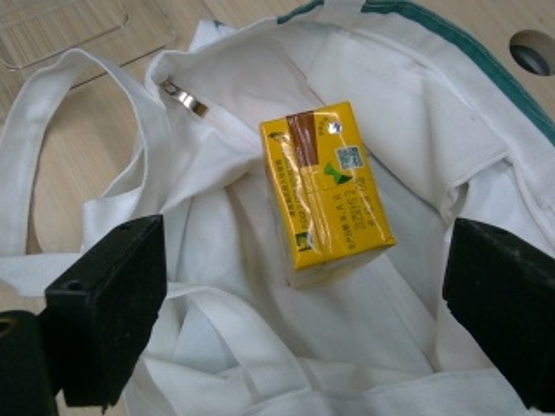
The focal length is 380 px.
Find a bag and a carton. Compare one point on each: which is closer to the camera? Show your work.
Bag: pixel (458, 130), depth ≈ 21.8 cm
Carton: pixel (326, 193), depth ≈ 14.8 cm
Comparison: 14.8 < 21.8
Closer: carton
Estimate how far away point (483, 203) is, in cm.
21.4
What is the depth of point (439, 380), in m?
0.154
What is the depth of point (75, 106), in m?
0.278
